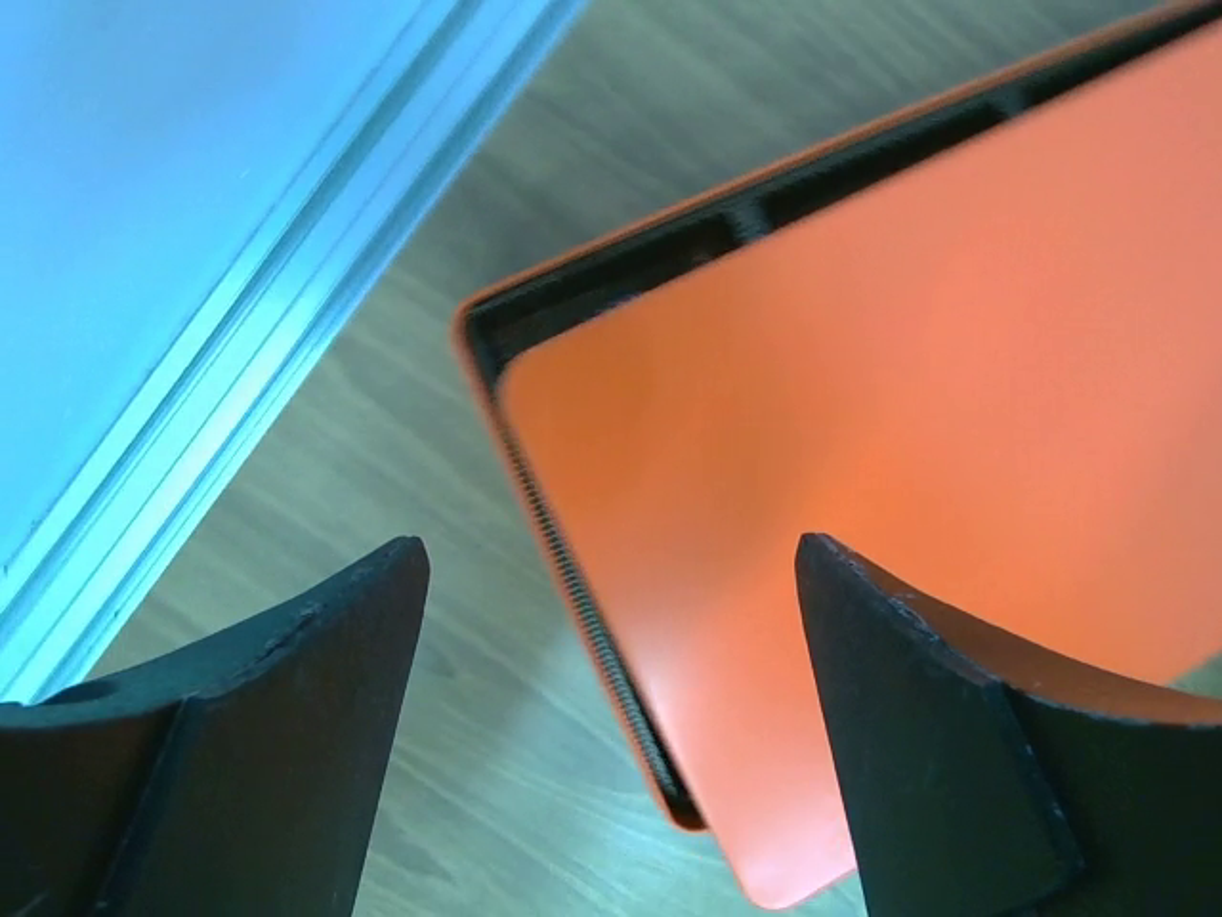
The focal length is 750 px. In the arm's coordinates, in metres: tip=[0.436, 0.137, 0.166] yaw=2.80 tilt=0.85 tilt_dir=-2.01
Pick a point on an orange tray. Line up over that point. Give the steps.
Orange tray: pixel (930, 342)
Going straight down, the gripper lands at: (586, 514)
Offset right in the picture: about 0.108 m
Offset up in the picture: about 0.051 m
Picture right, in the arm's axes = (cos(yaw), sin(yaw)) = (cos(2.80), sin(2.80)) = (-0.942, 0.335)
Picture up, in the arm's axes = (-sin(yaw), cos(yaw)) = (-0.335, -0.942)
Move = offset right * picture right + offset up * picture up = 0.108 * (-0.942, 0.335) + 0.051 * (-0.335, -0.942) = (-0.119, -0.012) m
Goal = tip + move = (0.436, 0.137) + (-0.119, -0.012) = (0.317, 0.125) m
Length of the move = sqrt((-0.119)^2 + (-0.012)^2) = 0.120 m
Lined up already (within 0.02 m)? 0.120 >= 0.02, so no
